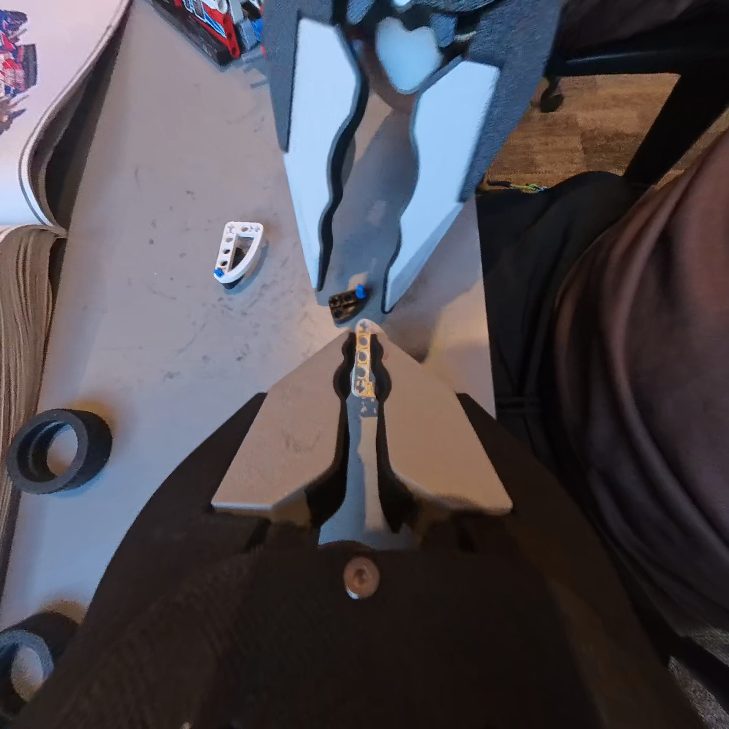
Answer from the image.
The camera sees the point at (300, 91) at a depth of 11.9 cm.
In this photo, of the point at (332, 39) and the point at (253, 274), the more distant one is the point at (253, 274).
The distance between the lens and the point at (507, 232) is 29.5 cm.
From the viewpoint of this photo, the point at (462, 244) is 19.1 cm away.
